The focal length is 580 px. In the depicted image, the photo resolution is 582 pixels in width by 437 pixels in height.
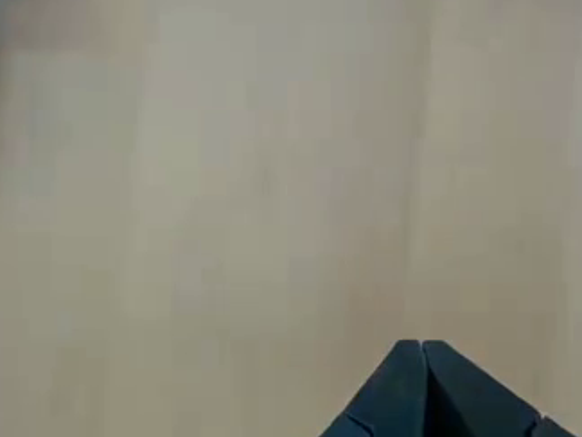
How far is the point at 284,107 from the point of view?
0.633ft

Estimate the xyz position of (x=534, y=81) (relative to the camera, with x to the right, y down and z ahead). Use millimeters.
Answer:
(79, -44, 184)

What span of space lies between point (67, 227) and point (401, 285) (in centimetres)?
11.0

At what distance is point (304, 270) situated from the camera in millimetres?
187

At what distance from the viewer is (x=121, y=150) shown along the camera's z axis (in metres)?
0.198

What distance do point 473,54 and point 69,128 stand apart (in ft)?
0.438

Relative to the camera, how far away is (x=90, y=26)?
7.97 inches

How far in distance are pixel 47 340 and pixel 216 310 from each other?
0.056 m

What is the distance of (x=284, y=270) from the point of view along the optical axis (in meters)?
0.188

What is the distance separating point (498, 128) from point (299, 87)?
2.58 inches

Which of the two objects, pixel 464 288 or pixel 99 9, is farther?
pixel 99 9

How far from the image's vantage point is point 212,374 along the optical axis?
188 millimetres

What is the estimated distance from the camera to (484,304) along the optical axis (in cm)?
18.0

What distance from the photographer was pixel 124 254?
19.4 centimetres

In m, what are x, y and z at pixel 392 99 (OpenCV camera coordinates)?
(0.033, -0.038, 0.189)

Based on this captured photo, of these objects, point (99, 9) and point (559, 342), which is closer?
point (559, 342)

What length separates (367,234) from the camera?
18.6 cm

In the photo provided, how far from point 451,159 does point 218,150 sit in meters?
0.075

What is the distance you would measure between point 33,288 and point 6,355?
0.077ft

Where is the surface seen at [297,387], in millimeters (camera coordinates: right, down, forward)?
(2, 54, 184)
